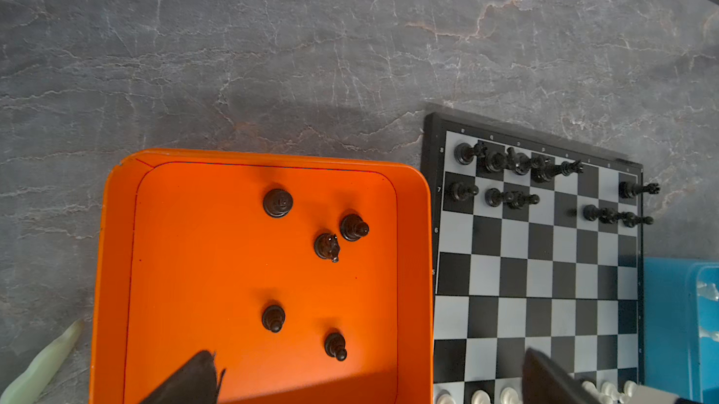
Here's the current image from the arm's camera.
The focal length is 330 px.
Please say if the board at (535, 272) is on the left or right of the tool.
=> right
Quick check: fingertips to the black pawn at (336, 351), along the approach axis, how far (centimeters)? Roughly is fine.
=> ~10 centimeters
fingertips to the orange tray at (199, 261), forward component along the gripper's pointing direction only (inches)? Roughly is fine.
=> ~4 inches
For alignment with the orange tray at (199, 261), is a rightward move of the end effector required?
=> no
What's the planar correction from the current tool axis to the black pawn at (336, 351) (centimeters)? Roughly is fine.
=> 2 centimeters left, 12 centimeters down
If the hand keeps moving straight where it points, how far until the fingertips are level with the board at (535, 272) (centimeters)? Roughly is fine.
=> ~17 centimeters
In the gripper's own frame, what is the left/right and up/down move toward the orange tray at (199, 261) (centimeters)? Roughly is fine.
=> 11 centimeters left, 6 centimeters down
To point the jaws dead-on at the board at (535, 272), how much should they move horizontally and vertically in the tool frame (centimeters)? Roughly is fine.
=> 16 centimeters right, 12 centimeters down
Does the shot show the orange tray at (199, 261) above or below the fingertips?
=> above
